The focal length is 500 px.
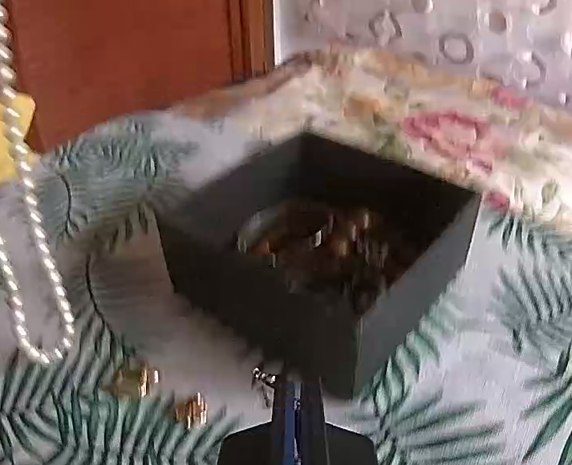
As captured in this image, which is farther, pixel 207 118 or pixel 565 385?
pixel 207 118

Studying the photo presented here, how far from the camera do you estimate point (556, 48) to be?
5.459 ft

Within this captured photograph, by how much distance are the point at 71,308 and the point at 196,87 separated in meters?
1.119

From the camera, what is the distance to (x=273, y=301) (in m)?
0.213

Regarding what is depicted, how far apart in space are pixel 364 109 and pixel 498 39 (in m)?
1.038

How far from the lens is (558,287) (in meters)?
0.272

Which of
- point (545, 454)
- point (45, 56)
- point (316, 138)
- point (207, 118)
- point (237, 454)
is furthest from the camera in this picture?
point (207, 118)

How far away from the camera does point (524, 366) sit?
0.228 m

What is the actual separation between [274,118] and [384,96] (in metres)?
0.346

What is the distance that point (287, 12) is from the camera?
225.0cm

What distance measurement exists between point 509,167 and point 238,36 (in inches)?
33.13

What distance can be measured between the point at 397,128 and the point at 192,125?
71.4 cm

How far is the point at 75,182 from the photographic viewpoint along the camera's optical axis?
39.9cm

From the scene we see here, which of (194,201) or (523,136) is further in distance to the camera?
(523,136)

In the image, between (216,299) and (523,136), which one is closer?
(216,299)

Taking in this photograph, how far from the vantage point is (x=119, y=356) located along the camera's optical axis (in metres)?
0.247

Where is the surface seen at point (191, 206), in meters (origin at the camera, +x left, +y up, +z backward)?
(0.051, 0.014, -0.265)

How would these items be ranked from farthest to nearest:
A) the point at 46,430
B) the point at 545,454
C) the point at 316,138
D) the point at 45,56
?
the point at 45,56 > the point at 316,138 > the point at 46,430 > the point at 545,454

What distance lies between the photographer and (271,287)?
0.208 m

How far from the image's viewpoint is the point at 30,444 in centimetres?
20.1

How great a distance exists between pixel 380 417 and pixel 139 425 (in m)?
0.112

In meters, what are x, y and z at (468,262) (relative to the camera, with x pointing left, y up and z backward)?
(-0.114, -0.018, -0.295)

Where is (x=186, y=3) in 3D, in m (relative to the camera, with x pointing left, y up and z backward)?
(0.254, 0.588, -1.154)
